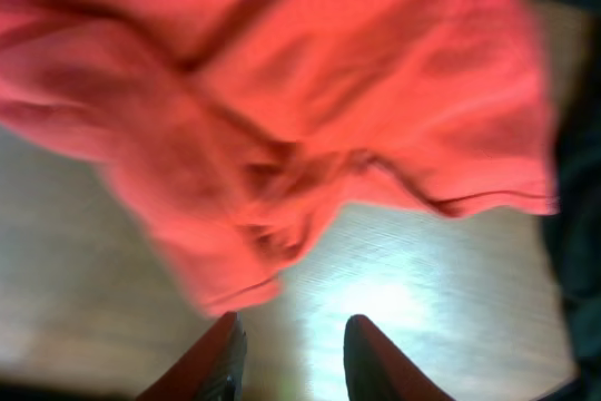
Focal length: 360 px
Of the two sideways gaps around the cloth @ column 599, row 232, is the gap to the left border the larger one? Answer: yes
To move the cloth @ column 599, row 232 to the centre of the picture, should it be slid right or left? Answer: left
